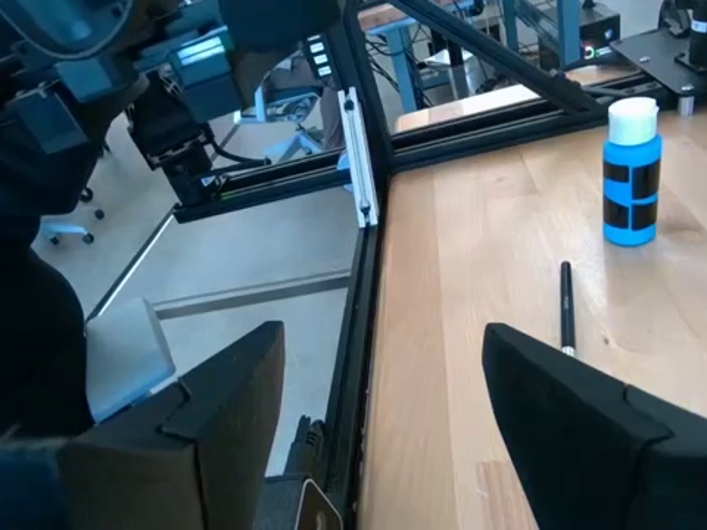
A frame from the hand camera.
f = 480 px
where is the small blue bottle relative to the camera? answer as x, y, z in mm, using x right, y down, z forward.
=> (184, -74, 304)
